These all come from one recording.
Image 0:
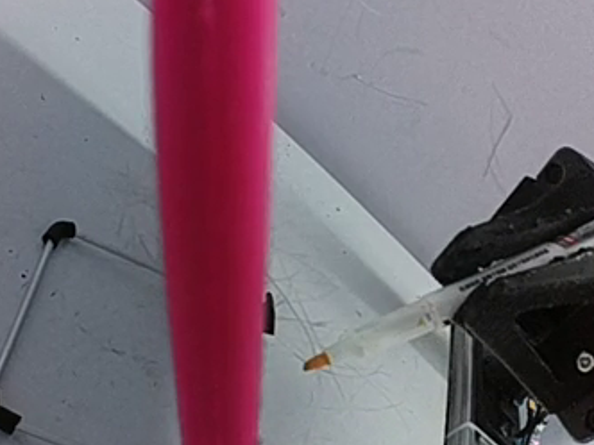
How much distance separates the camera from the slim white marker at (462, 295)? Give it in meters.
0.157 m

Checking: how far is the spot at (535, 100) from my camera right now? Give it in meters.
0.706 m

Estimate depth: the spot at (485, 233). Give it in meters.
0.168 m

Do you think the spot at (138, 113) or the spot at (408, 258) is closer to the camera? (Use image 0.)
the spot at (138, 113)

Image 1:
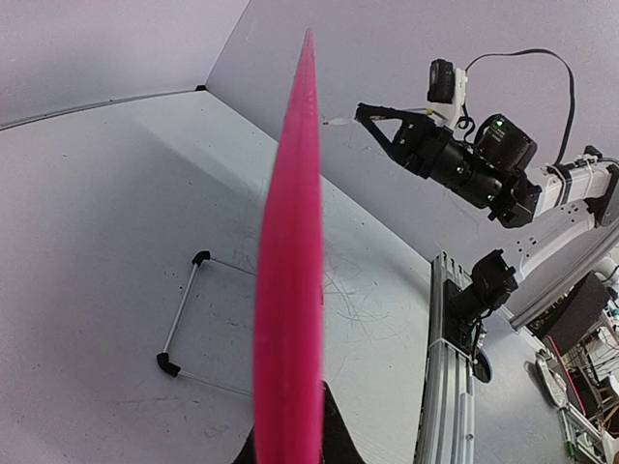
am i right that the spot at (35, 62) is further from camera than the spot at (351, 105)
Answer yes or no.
no

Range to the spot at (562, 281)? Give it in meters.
0.668 m

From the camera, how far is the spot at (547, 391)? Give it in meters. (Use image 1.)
0.604 m

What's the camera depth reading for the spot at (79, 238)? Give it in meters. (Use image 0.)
0.384 m

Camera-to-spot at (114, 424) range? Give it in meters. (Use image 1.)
0.204 m

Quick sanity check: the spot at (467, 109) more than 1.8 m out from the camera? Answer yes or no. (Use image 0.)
no

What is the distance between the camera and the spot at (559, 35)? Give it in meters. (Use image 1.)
0.470 m

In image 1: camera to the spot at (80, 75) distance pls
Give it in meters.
0.438 m

